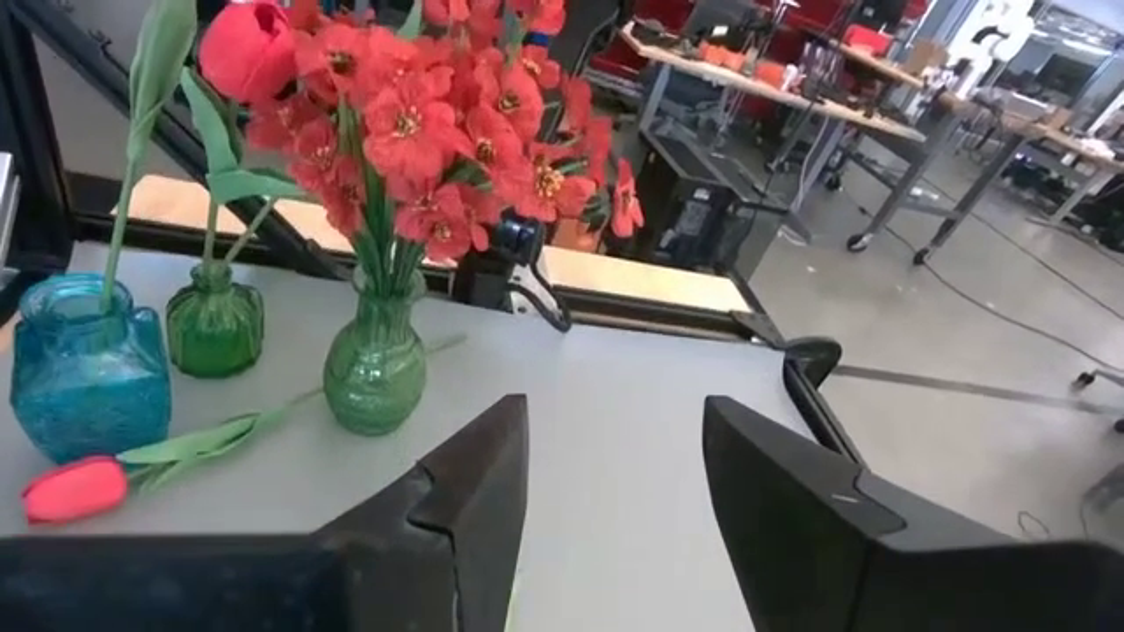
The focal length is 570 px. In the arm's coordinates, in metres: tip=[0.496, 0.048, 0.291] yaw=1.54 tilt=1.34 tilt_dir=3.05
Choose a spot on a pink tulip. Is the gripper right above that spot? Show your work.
Pink tulip: pixel (79, 488)
Going straight down, the gripper lands: below the image
Error right in the image ≈ -0.232 m
Error up in the image ≈ 0.126 m
Image right, in the arm's axes = (cos(yaw), sin(yaw)) = (cos(1.54), sin(1.54)) = (0.031, 1.000)
Image up, in the arm's axes = (-sin(yaw), cos(yaw)) = (-1.000, 0.031)
Move = error right * image right + error up * image up = -0.232 * (0.031, 1.000) + 0.126 * (-1.000, 0.031) = (-0.133, -0.228) m
Goal = tip + move = (0.496, 0.048) + (-0.133, -0.228) = (0.363, -0.180) m
Distance to move = sqrt((-0.133)^2 + (-0.228)^2) = 0.264 m
Lined up (within 0.02 m)? 0.264 >= 0.02, so no
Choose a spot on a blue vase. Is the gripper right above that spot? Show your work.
Blue vase: pixel (79, 380)
Going straight down, the gripper lands: below the image
Error right in the image ≈ -0.234 m
Error up in the image ≈ 0.149 m
Image right, in the arm's axes = (cos(yaw), sin(yaw)) = (cos(1.54), sin(1.54)) = (0.031, 1.000)
Image up, in the arm's axes = (-sin(yaw), cos(yaw)) = (-1.000, 0.031)
Move = error right * image right + error up * image up = -0.234 * (0.031, 1.000) + 0.149 * (-1.000, 0.031) = (-0.156, -0.229) m
Goal = tip + move = (0.496, 0.048) + (-0.156, -0.229) = (0.340, -0.181) m
Distance to move = sqrt((-0.156)^2 + (-0.229)^2) = 0.277 m
Lined up (within 0.02 m)? 0.277 >= 0.02, so no
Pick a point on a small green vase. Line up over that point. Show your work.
Small green vase: pixel (216, 325)
Going straight down, the gripper lands: below the image
Error right in the image ≈ -0.222 m
Error up in the image ≈ 0.260 m
Image right, in the arm's axes = (cos(yaw), sin(yaw)) = (cos(1.54), sin(1.54)) = (0.031, 1.000)
Image up, in the arm's axes = (-sin(yaw), cos(yaw)) = (-1.000, 0.031)
Move = error right * image right + error up * image up = -0.222 * (0.031, 1.000) + 0.260 * (-1.000, 0.031) = (-0.267, -0.214) m
Goal = tip + move = (0.496, 0.048) + (-0.267, -0.214) = (0.229, -0.166) m
Distance to move = sqrt((-0.267)^2 + (-0.214)^2) = 0.342 m
Lined up before the move (within 0.02 m)? 0.342 >= 0.02, so no
